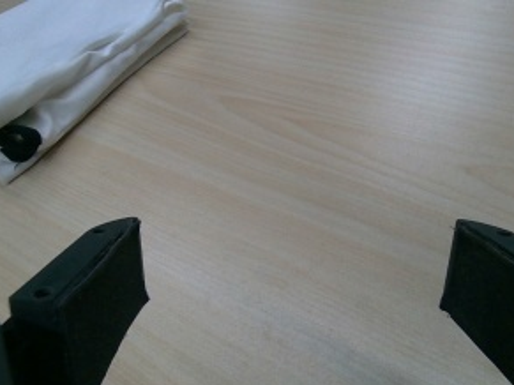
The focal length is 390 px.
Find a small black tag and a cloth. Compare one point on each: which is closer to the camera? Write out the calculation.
Small black tag: at (16, 140), depth ≈ 20.8 cm
Cloth: at (34, 60), depth ≈ 25.8 cm
Comparison: 20.8 < 25.8
Answer: small black tag
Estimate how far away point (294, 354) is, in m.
0.143
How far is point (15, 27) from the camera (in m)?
0.298
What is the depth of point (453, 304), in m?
0.094
